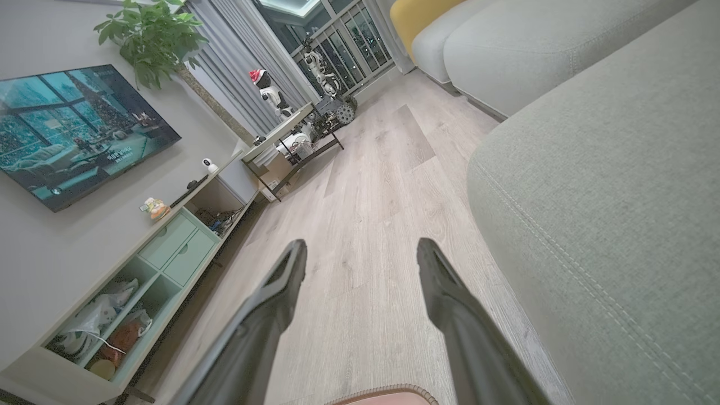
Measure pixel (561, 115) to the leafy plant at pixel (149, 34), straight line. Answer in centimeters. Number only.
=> 354.3
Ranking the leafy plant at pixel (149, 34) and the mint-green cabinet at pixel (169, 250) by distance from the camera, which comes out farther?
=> leafy plant
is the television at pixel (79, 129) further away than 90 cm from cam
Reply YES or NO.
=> YES
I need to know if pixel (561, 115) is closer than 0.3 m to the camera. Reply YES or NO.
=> NO
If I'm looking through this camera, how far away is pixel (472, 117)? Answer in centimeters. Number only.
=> 137.0
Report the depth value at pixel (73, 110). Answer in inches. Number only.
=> 69.9
